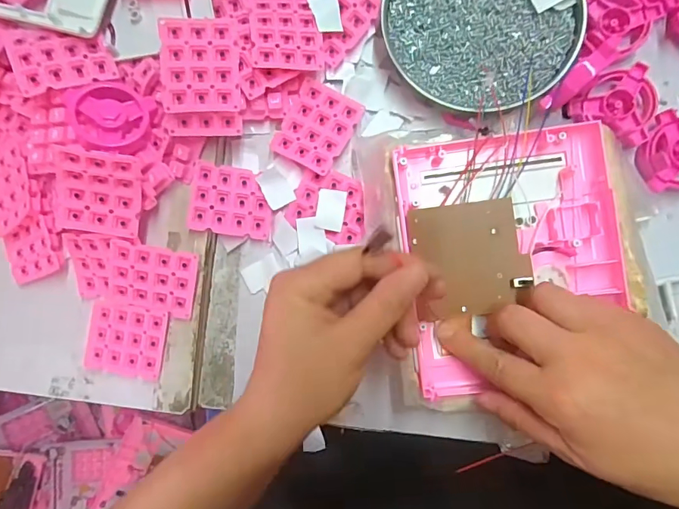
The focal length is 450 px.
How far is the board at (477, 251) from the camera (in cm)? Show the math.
Edges: (410, 251), (517, 237)
Real size ~ 7.0 cm
Size in pixels = sqrt((517 - 410)**2 + (251 - 237)**2) = 108 px
Distance = focal length * real size / size in pixels = 450 * 7.0 / 108 = 29.2 cm
